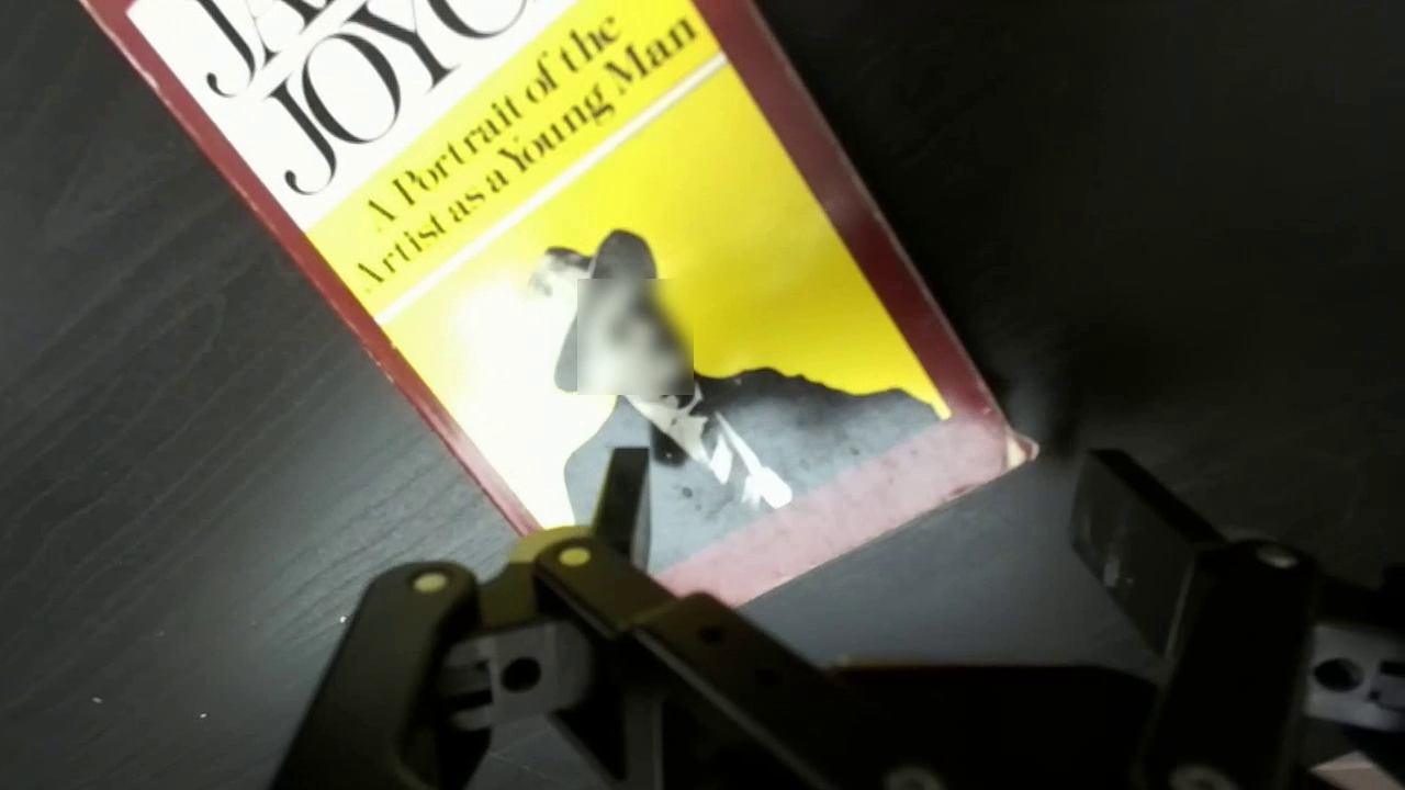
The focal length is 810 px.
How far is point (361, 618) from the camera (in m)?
0.101
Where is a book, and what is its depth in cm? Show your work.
Location: (549, 182)
Edge pixels: (384, 370), (778, 48)
Size in pixels = sqrt((778 - 384)^2 + (370 - 48)^2) = 509 px
Real size ≈ 11.2 cm
Distance from the camera = focal length * real size / size in pixels = 810 * 11.2 / 509 = 17.8 cm
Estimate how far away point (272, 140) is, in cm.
17.0
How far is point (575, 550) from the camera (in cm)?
11.7
